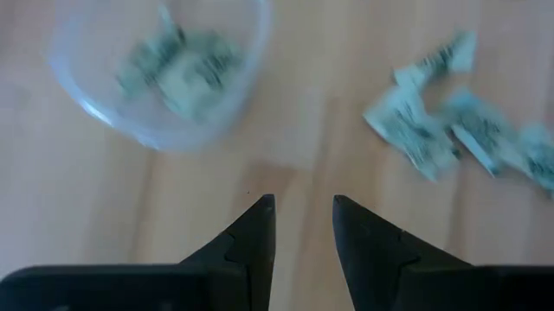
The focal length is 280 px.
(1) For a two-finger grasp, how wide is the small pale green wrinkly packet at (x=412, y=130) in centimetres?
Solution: 3 centimetres
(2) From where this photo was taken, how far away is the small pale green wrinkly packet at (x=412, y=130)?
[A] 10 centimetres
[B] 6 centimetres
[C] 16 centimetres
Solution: [C]
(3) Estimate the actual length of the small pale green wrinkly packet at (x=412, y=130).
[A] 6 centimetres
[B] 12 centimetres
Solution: [A]
